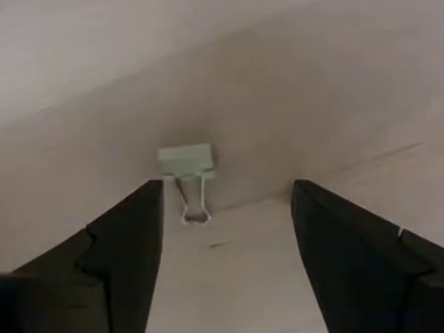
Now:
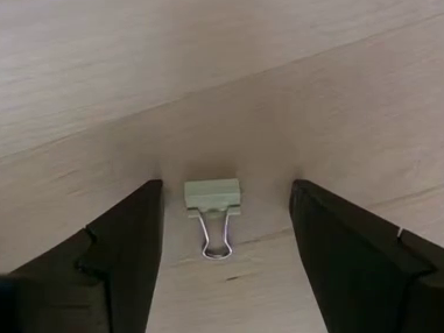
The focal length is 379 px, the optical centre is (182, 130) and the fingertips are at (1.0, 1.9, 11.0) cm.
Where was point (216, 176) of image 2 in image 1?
[191, 140]
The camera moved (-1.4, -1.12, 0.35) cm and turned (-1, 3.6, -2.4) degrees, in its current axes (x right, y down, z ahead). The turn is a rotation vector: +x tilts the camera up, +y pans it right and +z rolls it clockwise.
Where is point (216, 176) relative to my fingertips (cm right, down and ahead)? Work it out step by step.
Same point in image 1: (191, 140)
Lens distortion: small
With the camera's turn undone = (191, 140) rotated by (1, -3.6, 2.4) degrees = (167, 133)
Parallax in x = 167 − 216 = -49 px
Pixels from centre = 167 − 182 = -15 px
Depth = (focal length × move right − pixels from centre × move ahead) / parallax = (379 × (-1.4) − (-15) × 0.35) / (-49) = (-530.6 − (-5.25)) / (-49) = -525.35 / (-49) = 10.7 cm
Right of the camera = (x − centre x) × depth / focal length = (216 − 182) × 10.7 / 379 = 1.0 cm
Down from the camera = (y − centre y) × depth / focal length = (176 − 130) × 10.7 / 379 = 1.3 cm
Offset = (right, down, depth) − fingertips = (1.0, 1.3, 10.7) − (1.0, 1.9, 11.0) = (0.0, -0.6, -0.3) cm
Between the fingers? yes
